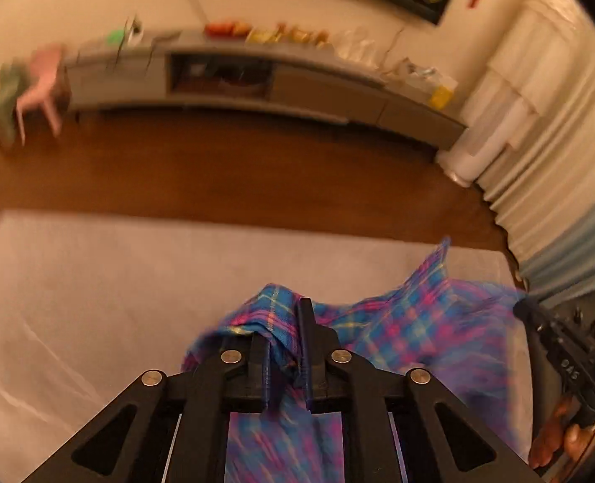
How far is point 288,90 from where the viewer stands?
1.153m

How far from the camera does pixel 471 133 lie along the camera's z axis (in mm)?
1411

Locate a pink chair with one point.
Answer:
[40, 88]

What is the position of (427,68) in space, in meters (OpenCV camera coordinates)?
(0.910, -1.170, 1.320)

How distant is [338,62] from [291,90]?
31.4 centimetres

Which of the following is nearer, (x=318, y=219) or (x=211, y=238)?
(x=211, y=238)

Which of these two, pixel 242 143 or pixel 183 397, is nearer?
pixel 183 397

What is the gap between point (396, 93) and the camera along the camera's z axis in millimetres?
1194

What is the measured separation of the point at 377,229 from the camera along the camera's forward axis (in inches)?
48.52

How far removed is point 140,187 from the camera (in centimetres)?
98.8

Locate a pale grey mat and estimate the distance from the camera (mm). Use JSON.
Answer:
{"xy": [109, 280], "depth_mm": 321}

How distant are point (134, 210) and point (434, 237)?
1511 mm

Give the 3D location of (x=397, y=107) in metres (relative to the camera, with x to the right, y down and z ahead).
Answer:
(0.580, -0.762, 1.269)

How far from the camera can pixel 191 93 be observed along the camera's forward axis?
109.2 cm

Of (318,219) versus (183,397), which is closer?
(183,397)

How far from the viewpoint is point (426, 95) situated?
137.4 centimetres

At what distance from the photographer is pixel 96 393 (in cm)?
23.2

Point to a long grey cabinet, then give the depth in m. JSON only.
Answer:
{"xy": [285, 84], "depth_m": 1.121}

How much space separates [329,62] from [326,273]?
1.153m

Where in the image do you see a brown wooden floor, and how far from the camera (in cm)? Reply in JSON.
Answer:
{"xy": [243, 172], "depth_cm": 117.1}

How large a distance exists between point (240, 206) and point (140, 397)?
105.9 centimetres
